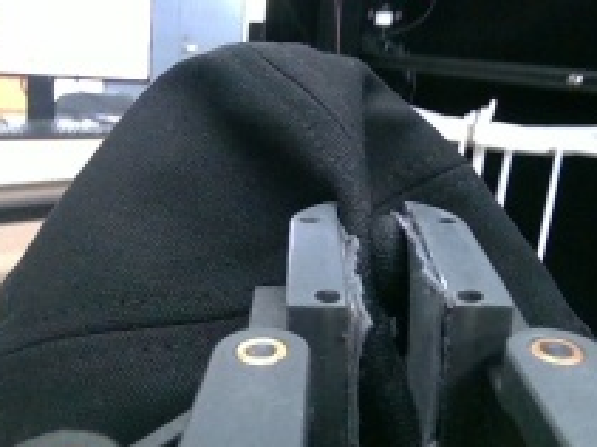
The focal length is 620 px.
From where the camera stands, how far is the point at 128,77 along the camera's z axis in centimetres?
197.6

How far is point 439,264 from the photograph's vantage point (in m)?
0.096

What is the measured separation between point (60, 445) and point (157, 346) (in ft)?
0.210

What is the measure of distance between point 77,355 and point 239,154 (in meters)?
0.064

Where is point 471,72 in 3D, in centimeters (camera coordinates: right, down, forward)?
(41.6, -36.5, 147.2)

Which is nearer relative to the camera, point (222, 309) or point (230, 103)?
point (222, 309)

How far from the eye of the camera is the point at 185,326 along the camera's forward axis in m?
0.131

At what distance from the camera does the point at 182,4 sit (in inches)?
182.17

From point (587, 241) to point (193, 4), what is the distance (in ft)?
13.082

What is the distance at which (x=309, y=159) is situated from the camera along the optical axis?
0.496ft

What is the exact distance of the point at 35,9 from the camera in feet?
5.695

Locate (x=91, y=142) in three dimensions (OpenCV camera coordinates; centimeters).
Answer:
(-57.2, -22.4, 170.9)

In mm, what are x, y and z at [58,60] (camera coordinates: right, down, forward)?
(-710, -481, 1819)

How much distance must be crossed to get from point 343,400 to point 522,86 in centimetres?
144.5

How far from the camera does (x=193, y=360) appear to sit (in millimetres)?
127

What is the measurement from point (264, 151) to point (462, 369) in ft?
0.285

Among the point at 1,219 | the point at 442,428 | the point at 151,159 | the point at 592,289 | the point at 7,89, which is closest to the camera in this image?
the point at 442,428

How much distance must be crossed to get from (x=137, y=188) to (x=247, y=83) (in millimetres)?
40

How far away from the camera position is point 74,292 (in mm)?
135

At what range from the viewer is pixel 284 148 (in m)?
0.155

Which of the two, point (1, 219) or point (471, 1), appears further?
point (471, 1)

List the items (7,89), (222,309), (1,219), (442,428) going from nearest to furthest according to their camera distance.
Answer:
(442,428) → (222,309) → (1,219) → (7,89)

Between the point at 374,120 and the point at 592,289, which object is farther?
the point at 592,289
